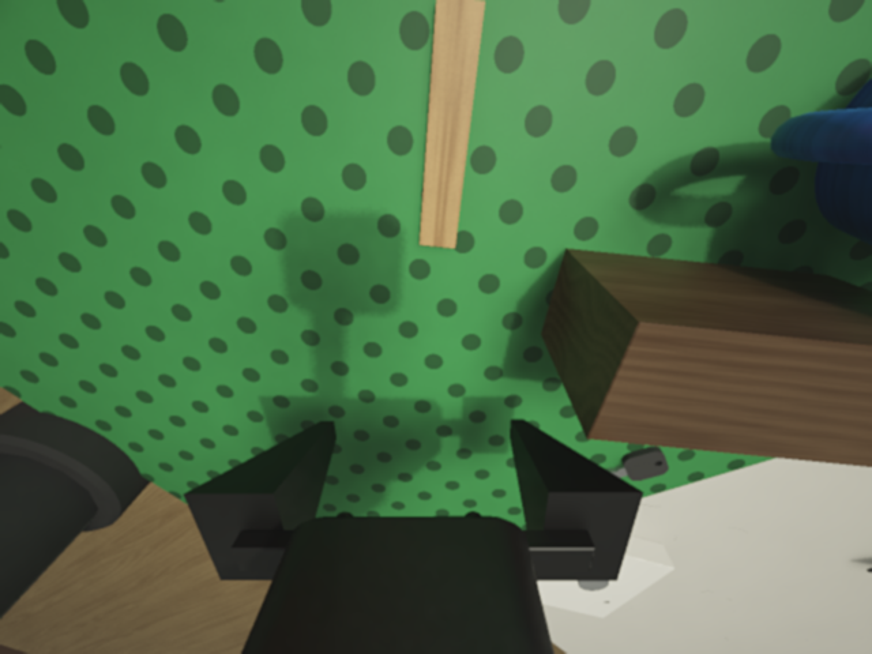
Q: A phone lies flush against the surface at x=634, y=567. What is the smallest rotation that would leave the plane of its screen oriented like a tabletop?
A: Around 0 deg
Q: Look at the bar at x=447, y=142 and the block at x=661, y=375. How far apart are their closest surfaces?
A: Around 43 millimetres
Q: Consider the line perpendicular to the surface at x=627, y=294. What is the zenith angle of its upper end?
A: Around 90 deg
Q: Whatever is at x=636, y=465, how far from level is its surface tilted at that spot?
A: Around 1 deg
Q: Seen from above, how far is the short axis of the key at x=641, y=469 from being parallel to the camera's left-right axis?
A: Around 56 deg
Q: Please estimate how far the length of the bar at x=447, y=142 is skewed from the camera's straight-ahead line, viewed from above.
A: Around 1 deg
